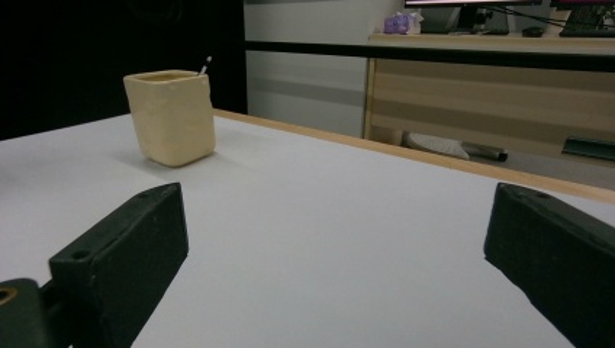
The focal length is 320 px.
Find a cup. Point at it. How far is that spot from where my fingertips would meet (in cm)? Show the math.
Where the fingertips would meet: pixel (331, 197), depth ≈ 11.2 cm
Cup: pixel (171, 110), depth ≈ 37.5 cm
Ahead = object depth - fingertip depth = 37.5 - 11.2 = 26.3 cm
Right of the fingertips ≈ -16.9 cm
Down from the fingertips ≈ -8.5 cm
Total distance = sqrt(ahead^2 + right^2 + down^2) = sqrt(26.3^2 + (-16.9)^2 + (-8.5)^2) = 32.4 cm
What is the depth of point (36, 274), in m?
0.233
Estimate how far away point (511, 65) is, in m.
0.916
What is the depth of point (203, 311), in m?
0.206
